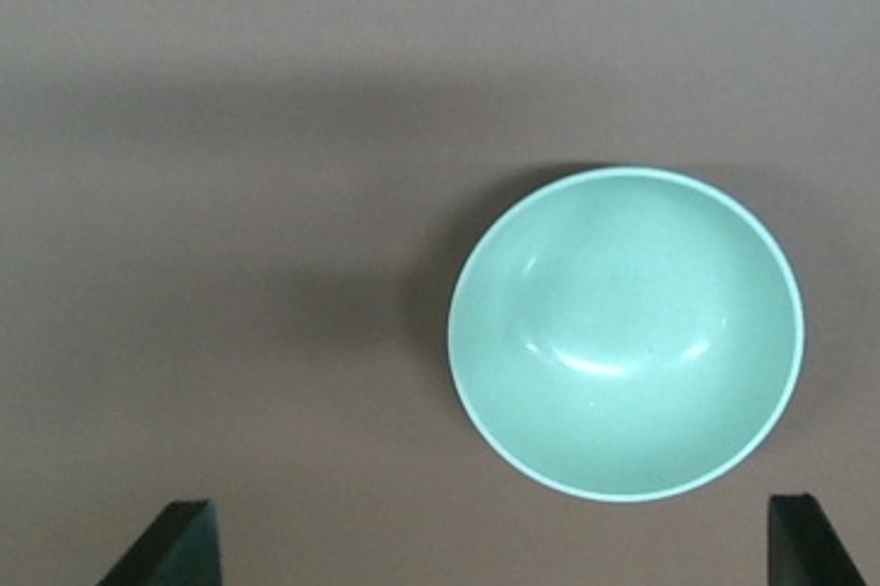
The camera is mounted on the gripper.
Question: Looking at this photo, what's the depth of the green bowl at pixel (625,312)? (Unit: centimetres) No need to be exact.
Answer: I'd say 40 cm.

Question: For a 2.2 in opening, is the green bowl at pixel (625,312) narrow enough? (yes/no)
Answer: no

